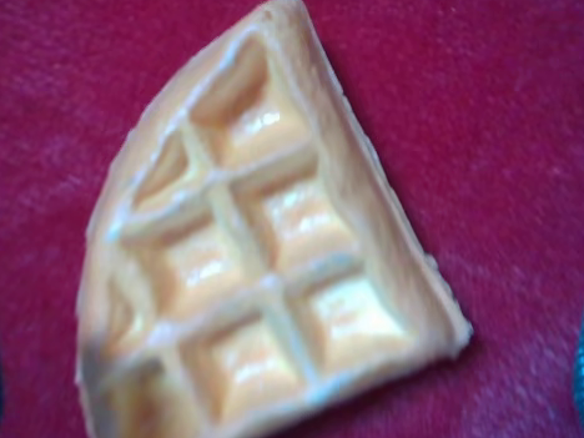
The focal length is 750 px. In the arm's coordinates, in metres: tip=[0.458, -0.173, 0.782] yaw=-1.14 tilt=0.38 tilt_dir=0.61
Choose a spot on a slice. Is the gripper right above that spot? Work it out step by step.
Slice: at (252, 241)
Where the gripper would land: (290, 306)
Gap right in the picture ≈ -0.008 m
Gap up in the picture ≈ 0.012 m
Picture right, in the arm's axes = (cos(yaw), sin(yaw)) = (cos(-1.14), sin(-1.14)) = (0.418, -0.909)
Picture up, in the arm's axes = (-sin(yaw), cos(yaw)) = (0.909, 0.418)
Move = gap right · picture right + gap up · picture up = -0.008 · (0.418, -0.909) + 0.012 · (0.909, 0.418) = (0.008, 0.012) m
Target = tip + move = (0.458, -0.173) + (0.008, 0.012) = (0.466, -0.161) m
Distance to move = √(0.008² + 0.012²) = 0.014 m
Lined up (within 0.02 m)? 0.014 < 0.02, so yes
